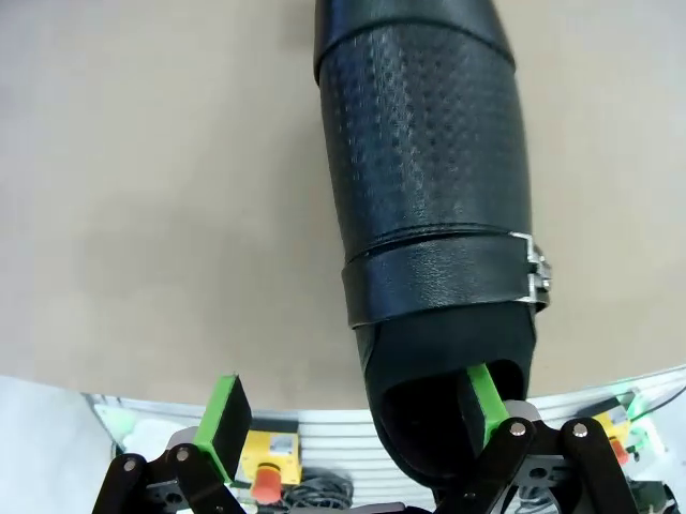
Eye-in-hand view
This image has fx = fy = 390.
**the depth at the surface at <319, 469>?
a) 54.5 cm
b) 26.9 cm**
a

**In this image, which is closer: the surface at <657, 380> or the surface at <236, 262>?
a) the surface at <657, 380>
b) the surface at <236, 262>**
b

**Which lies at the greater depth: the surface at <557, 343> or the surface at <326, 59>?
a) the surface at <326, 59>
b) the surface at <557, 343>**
b

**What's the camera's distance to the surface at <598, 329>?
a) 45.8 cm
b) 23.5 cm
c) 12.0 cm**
b

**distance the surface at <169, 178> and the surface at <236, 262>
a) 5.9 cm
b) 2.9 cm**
a

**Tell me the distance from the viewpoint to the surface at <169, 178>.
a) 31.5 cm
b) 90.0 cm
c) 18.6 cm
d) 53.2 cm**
c

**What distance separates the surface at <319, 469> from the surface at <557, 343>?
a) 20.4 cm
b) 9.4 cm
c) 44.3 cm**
c

